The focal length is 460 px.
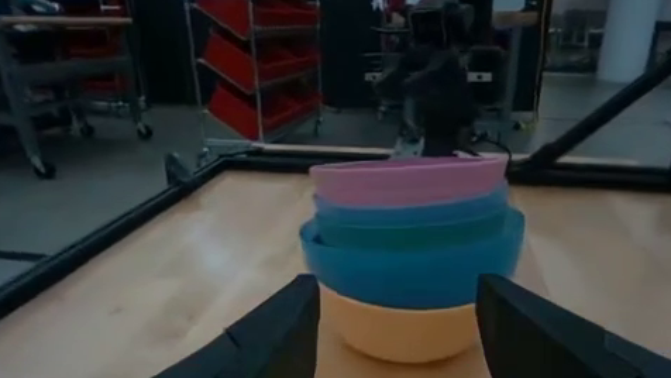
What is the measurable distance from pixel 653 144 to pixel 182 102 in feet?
13.597

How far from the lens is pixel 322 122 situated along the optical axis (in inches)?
166.34

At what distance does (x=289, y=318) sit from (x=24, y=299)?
1.482 feet

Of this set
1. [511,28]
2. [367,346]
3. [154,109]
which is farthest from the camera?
[154,109]

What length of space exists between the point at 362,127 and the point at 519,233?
3.701 metres

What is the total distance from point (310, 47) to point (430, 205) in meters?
3.688

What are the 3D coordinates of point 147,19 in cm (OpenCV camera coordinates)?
(-166.1, -150.2, 422.2)

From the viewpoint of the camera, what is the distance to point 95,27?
12.086 feet

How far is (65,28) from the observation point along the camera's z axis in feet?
11.572

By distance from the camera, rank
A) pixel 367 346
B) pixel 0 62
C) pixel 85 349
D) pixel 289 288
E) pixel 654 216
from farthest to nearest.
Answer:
1. pixel 0 62
2. pixel 654 216
3. pixel 85 349
4. pixel 367 346
5. pixel 289 288

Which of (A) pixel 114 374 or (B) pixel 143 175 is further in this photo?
(B) pixel 143 175

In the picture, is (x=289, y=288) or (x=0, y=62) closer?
(x=289, y=288)

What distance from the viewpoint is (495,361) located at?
91 millimetres

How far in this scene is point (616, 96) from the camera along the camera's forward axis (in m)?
0.637

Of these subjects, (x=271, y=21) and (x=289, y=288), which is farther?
(x=271, y=21)

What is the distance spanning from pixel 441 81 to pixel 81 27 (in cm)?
387.4

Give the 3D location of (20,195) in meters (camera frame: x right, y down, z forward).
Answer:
(-1.867, 0.041, 2.805)

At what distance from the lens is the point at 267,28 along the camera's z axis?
3.006m

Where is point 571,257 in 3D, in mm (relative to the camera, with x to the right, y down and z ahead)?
(252, 73, 468)

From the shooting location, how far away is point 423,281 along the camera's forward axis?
278mm

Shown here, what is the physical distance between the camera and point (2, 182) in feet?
9.934

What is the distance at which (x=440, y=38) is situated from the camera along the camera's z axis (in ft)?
1.758

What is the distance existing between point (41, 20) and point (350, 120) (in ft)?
7.776
